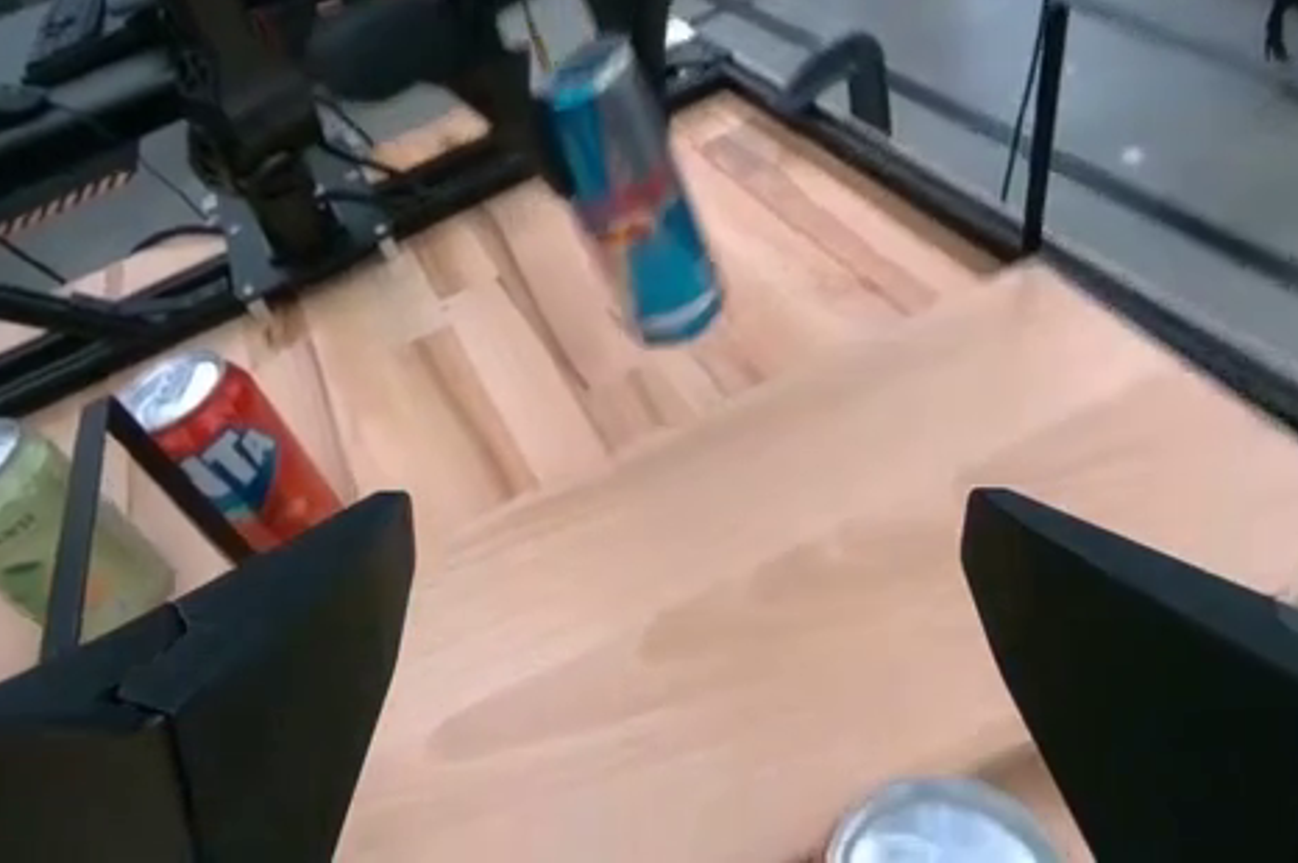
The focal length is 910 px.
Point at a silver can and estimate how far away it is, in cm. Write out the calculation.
Location: (928, 819)
Edge pixels: (845, 821), (1031, 821)
Size in the image = 1031 - 845 = 186 px
Actual size ≈ 4.2 cm
Depth = focal length · actual size / size in the image = 910 · 4.2 / 186 = 20.5 cm
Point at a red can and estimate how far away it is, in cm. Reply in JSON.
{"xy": [196, 402], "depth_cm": 41.1}
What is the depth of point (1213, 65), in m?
2.116
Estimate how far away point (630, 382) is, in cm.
53.1
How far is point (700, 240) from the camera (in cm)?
41.5
